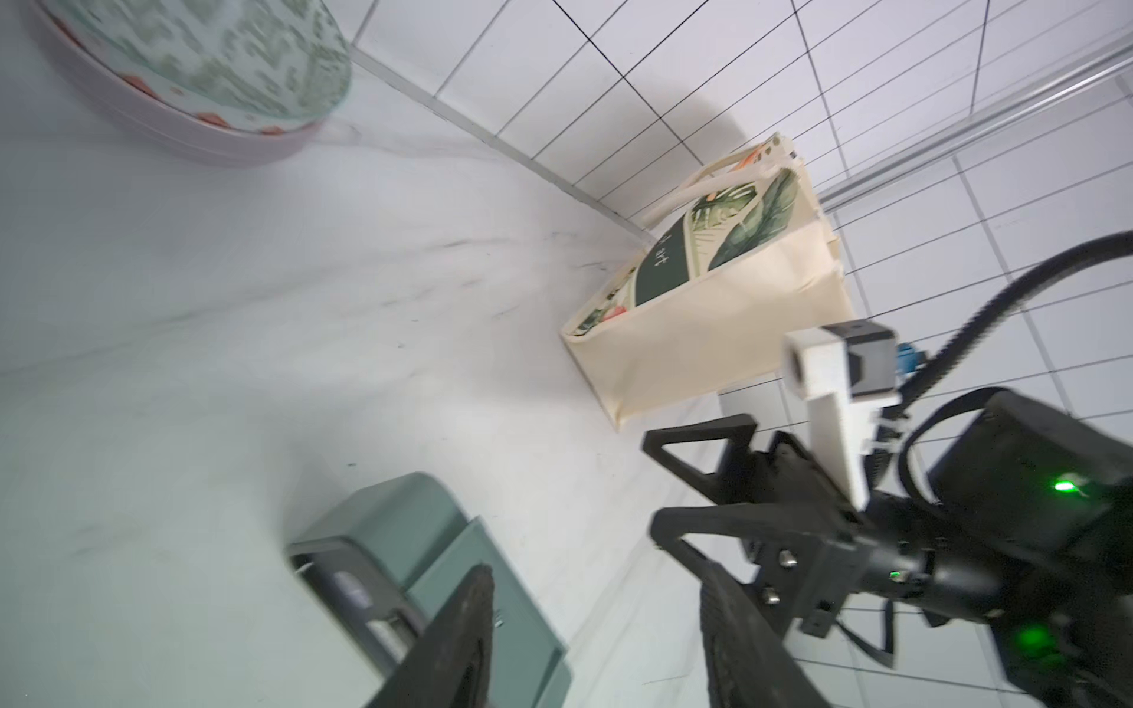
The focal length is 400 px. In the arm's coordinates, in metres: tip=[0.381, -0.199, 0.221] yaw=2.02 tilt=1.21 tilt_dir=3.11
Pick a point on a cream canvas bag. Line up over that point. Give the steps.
Cream canvas bag: at (682, 328)
Where the gripper would land: (286, 589)
Offset right in the picture ~ 0.233 m
Offset up in the picture ~ 0.211 m
Picture right, in the arm's axes = (cos(yaw), sin(yaw)) = (cos(2.02), sin(2.02)) = (-0.434, 0.901)
Picture up, in the arm's axes = (-sin(yaw), cos(yaw)) = (-0.901, -0.434)
Move = offset right * picture right + offset up * picture up = 0.233 * (-0.434, 0.901) + 0.211 * (-0.901, -0.434) = (-0.291, 0.118) m
Goal = tip + move = (0.381, -0.199) + (-0.291, 0.118) = (0.090, -0.081) m
Distance to move = sqrt((-0.291)**2 + 0.118**2) = 0.314 m
Lined up before moving (within 0.02 m)? 0.314 >= 0.02, so no
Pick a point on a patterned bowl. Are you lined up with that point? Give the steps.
Patterned bowl: at (245, 62)
Where the gripper would land: (286, 589)
Offset right in the picture ~ -0.113 m
Offset up in the picture ~ 0.242 m
Picture right, in the arm's axes = (cos(yaw), sin(yaw)) = (cos(2.02), sin(2.02)) = (-0.434, 0.901)
Picture up, in the arm's axes = (-sin(yaw), cos(yaw)) = (-0.901, -0.434)
Move = offset right * picture right + offset up * picture up = -0.113 * (-0.434, 0.901) + 0.242 * (-0.901, -0.434) = (-0.169, -0.207) m
Goal = tip + move = (0.381, -0.199) + (-0.169, -0.207) = (0.212, -0.406) m
Distance to move = sqrt((-0.169)**2 + (-0.207)**2) = 0.267 m
Lined up (within 0.02 m)? 0.267 >= 0.02, so no
